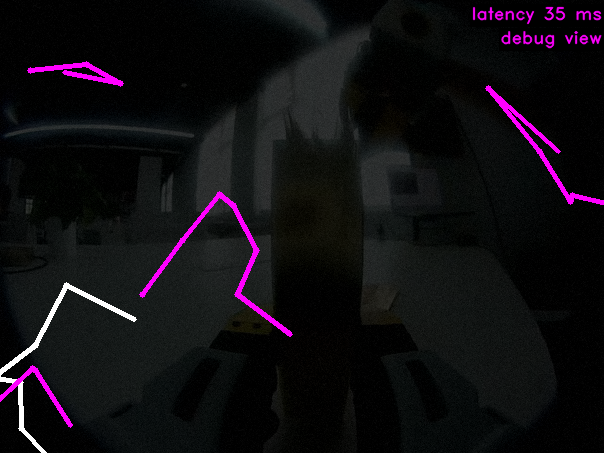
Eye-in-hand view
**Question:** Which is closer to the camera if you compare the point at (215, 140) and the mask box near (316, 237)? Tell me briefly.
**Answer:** Looks like the mask box near (316, 237).

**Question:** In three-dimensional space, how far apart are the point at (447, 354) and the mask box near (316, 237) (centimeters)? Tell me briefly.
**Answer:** About 16.7 cm.

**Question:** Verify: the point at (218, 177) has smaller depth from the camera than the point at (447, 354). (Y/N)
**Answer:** N

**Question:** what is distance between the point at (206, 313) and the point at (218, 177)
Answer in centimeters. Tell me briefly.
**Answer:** 332.3 cm or so.

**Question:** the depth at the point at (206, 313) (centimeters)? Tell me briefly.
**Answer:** Estimated at 21.0 cm.

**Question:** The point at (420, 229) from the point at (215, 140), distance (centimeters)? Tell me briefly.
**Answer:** Close to 369.0 cm.

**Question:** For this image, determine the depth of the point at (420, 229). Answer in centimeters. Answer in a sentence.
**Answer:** It's about 101.4 cm away.

